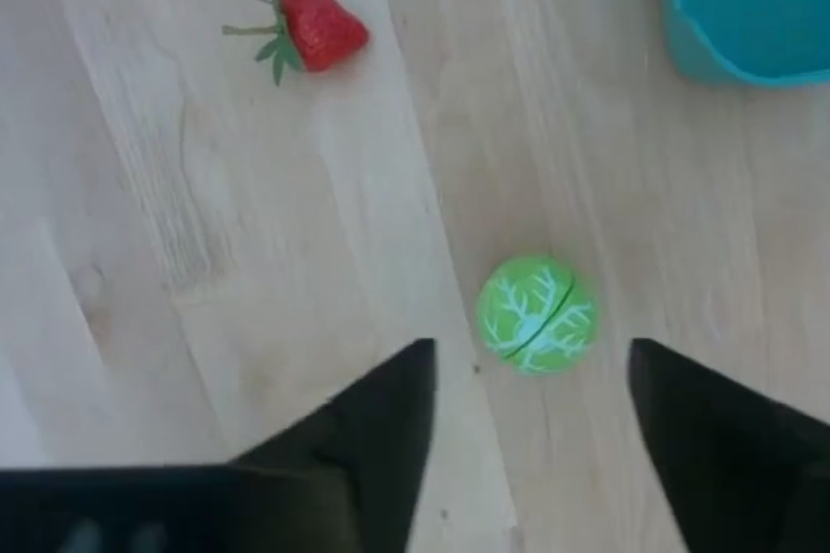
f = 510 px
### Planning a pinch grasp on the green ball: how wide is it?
About 48 millimeters, judging by the image.

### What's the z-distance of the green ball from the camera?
Depth: 201 millimeters.

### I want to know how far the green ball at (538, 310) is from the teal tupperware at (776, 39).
That's roughly 154 millimeters.

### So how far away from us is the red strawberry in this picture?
The camera is 196 millimeters from the red strawberry.

